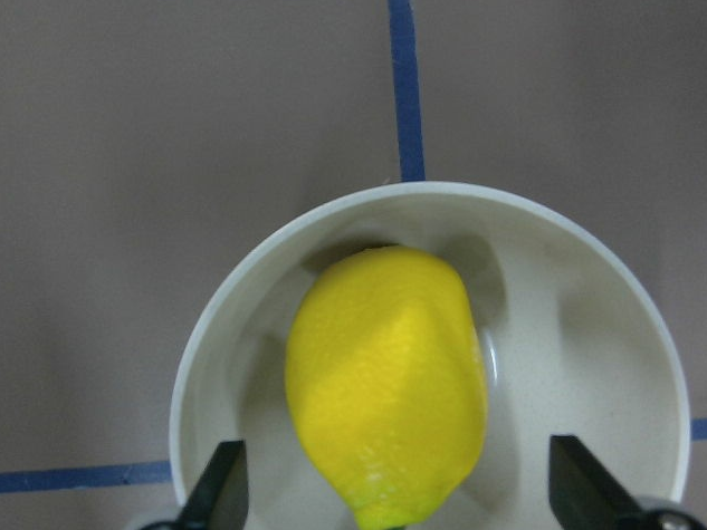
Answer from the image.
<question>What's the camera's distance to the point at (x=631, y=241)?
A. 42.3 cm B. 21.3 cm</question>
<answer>B</answer>
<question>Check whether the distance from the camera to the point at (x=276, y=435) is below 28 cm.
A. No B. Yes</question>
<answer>B</answer>
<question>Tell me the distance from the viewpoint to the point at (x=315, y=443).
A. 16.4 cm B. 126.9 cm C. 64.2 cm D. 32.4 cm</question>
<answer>A</answer>
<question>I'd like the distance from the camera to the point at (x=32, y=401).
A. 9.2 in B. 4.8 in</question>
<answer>A</answer>
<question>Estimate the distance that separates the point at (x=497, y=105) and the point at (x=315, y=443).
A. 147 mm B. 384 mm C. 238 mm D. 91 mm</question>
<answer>A</answer>
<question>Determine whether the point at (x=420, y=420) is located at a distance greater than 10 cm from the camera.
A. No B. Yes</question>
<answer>B</answer>
